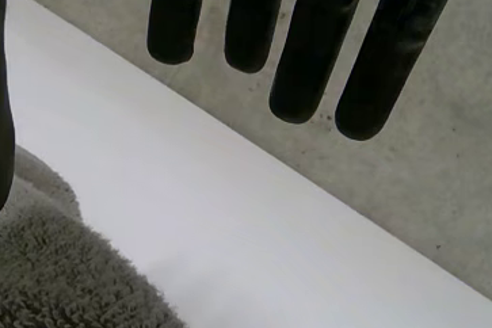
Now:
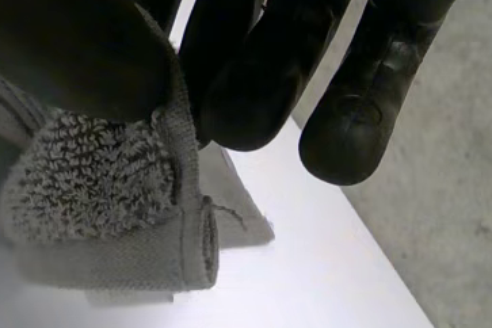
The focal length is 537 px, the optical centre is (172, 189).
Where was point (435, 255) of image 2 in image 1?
[468, 234]
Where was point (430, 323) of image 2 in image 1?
out of view
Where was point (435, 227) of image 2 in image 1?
[455, 207]
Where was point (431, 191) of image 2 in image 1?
[436, 175]
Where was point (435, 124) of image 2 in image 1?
[411, 112]
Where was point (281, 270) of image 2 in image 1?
[330, 303]
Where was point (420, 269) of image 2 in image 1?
[459, 253]
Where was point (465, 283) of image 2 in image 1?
out of view
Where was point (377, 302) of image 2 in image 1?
[435, 301]
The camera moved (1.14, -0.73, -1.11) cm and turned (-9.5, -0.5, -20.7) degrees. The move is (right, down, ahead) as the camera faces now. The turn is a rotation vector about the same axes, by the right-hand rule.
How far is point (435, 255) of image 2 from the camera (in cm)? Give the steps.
In image 1: (468, 234)
Lens distortion: small
With the camera's turn undone = (468, 234) rotated by (9.5, 0.5, 20.7) degrees = (450, 248)
Shift in x = 450 - 435 = 15 px
Pixels from centre = 450 - 172 = 278 px
Depth = (focal length * move right - pixels from centre * move ahead) / shift = (537 * 1.14 - 278 * (-1.11)) / 15 = (612.18 - (-308.58)) / 15 = 920.76 / 15 = 61.4 cm
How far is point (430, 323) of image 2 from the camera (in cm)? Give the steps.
In image 1: out of view, so can't triangulate
Depth ~ 62.4 cm
